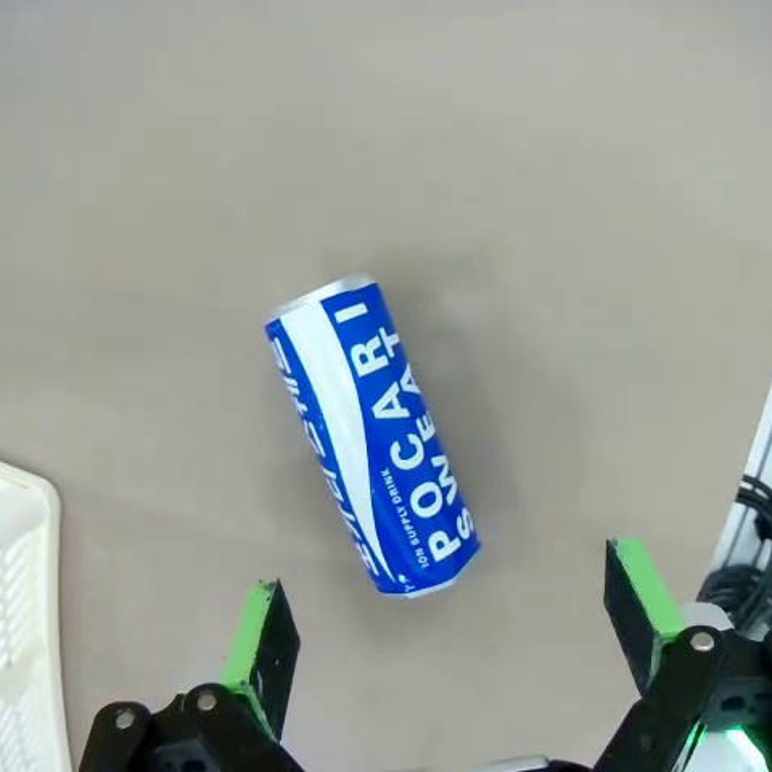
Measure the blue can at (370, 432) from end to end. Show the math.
Actual span ≈ 13.3 cm
Edges: (314, 292), (434, 589)
Span in the image = √((434 − 314)² + (589 − 292)²) = 320 px
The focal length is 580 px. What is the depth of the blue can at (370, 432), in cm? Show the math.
Distance = focal length × actual span ÷ span in the image = 580 × 13.3 ÷ 320 = 24.1 cm
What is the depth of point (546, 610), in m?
0.30
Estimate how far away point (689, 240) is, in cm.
27.3
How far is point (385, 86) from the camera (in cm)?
25.8
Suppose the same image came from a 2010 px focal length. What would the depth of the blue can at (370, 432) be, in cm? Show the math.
Distance = focal length × actual span ÷ span in the image = 2010 × 13.3 ÷ 320 = 83.5 cm
